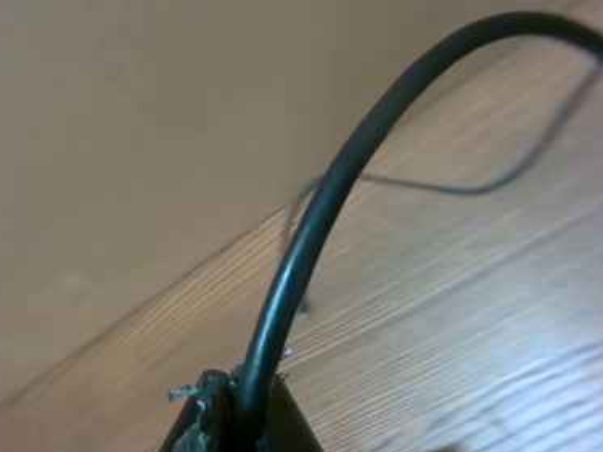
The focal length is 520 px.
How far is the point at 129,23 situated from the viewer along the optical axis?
350mm

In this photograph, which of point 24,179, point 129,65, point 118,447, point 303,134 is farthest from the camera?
point 118,447

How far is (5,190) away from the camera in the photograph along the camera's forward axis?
1.397 feet

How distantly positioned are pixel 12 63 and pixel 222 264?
32.6cm

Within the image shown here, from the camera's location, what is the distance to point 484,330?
441 millimetres

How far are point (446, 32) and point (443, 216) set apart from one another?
16.3 centimetres

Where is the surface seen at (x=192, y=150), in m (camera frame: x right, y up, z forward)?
(-0.101, 0.069, 0.469)

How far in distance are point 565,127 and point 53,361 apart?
2.169 ft

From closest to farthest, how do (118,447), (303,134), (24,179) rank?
(24,179), (303,134), (118,447)

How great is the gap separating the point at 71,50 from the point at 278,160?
0.753 feet

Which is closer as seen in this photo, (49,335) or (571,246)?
(571,246)

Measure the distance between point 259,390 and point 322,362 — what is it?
43.6cm

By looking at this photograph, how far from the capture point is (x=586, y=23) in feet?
1.582

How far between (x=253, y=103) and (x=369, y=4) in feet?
0.409

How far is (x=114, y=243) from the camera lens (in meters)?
0.534

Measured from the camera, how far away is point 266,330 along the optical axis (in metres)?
0.083

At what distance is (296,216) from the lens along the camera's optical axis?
57.3cm

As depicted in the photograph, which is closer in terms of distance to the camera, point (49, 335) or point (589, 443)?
point (589, 443)

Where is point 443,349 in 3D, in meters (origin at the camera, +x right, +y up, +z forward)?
(0.117, -0.103, 0.452)

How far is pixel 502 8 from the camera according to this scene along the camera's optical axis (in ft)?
1.531

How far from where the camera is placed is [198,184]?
0.510 meters

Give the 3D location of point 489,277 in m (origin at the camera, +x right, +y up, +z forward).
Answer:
(0.156, -0.043, 0.453)

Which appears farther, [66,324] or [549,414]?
[66,324]
